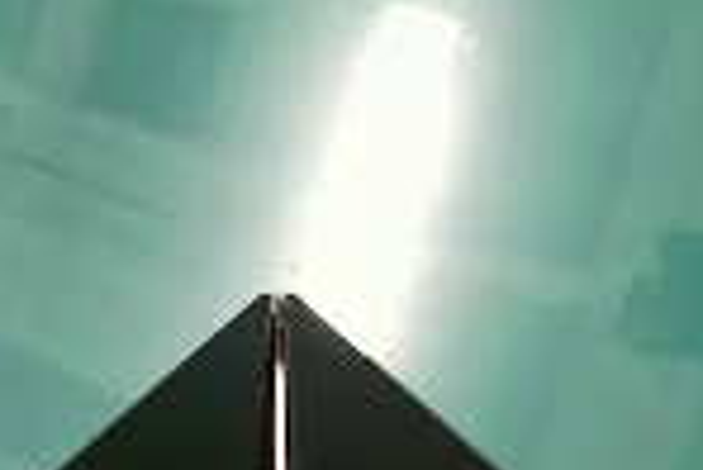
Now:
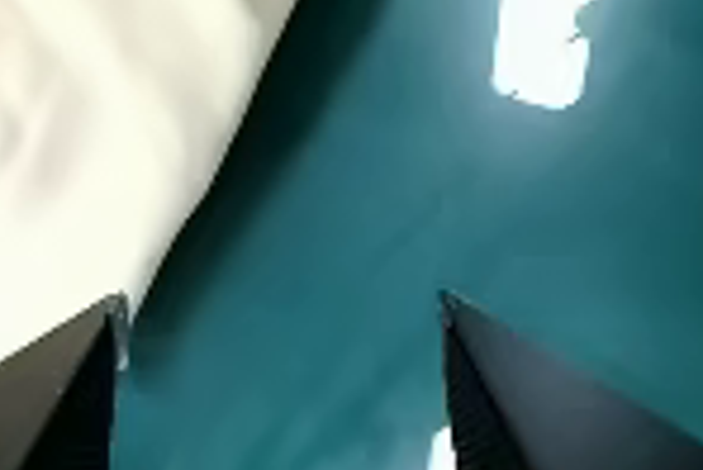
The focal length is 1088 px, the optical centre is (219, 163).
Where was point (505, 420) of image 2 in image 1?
on the gripper
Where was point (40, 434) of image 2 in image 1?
on the gripper
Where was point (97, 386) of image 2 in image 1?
on the gripper
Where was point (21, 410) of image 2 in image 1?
on the gripper
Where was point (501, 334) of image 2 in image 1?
on the gripper
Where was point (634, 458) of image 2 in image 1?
on the gripper
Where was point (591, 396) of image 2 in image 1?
on the gripper
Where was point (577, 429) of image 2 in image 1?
on the gripper
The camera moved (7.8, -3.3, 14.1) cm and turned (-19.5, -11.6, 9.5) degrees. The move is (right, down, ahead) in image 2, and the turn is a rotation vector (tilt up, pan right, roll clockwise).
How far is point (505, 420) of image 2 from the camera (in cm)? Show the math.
Match in image 1: it moves with the camera, so can't triangulate
Depth: about 13.7 cm
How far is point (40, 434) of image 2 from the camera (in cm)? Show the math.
Match in image 1: it moves with the camera, so can't triangulate
Depth: about 12.4 cm
